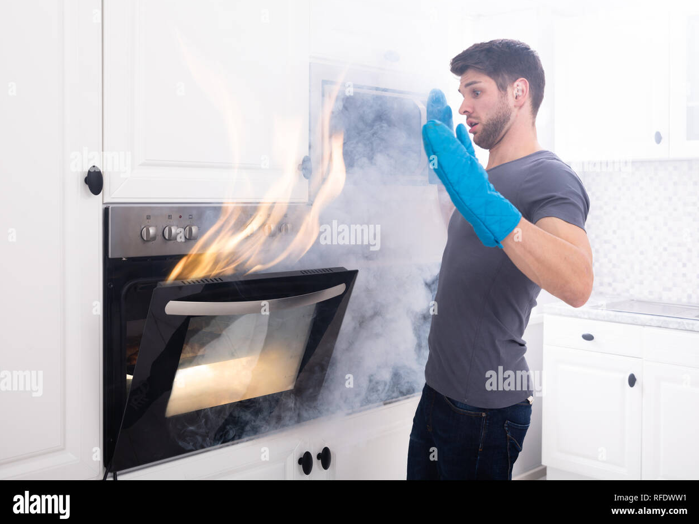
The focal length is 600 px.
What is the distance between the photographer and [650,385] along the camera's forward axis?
6.96ft

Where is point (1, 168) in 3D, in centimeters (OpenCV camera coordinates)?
(-63, -17, 109)

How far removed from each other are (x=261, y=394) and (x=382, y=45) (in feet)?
3.24

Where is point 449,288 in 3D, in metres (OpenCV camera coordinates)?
(0.23, 0.06, 1.40)

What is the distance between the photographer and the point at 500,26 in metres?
2.31

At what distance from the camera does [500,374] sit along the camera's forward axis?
131 cm

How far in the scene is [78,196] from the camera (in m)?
1.17

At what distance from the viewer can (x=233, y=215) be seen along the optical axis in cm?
136

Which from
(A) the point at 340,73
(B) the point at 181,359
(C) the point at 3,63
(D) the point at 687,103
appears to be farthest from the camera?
(D) the point at 687,103

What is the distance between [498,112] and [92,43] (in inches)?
36.2

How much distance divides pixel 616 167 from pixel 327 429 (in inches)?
72.6

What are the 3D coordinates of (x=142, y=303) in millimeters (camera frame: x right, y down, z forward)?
(-424, 85, 1229)

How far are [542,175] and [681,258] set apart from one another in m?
1.55

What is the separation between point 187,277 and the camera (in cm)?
130

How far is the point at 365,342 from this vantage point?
5.42 ft

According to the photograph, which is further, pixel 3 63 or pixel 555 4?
pixel 555 4

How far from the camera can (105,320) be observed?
1212 mm

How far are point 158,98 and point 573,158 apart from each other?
1786 mm

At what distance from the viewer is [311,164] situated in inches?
58.9

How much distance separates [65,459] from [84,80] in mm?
744

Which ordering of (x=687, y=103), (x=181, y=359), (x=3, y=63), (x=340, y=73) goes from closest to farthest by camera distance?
(x=3, y=63)
(x=181, y=359)
(x=340, y=73)
(x=687, y=103)
